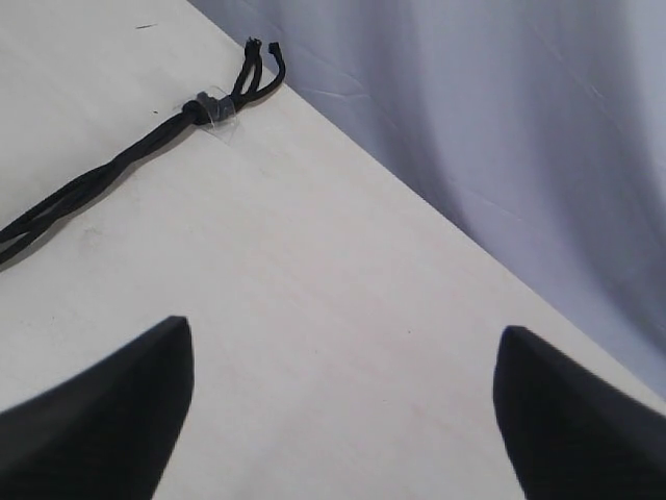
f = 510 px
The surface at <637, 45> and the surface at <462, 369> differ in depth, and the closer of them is the surface at <462, 369>.
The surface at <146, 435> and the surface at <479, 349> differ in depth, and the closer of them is the surface at <146, 435>.
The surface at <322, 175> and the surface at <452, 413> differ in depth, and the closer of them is the surface at <452, 413>.
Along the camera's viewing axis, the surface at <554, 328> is 0.55 meters out.
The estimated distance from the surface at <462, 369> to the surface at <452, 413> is 0.05 meters.
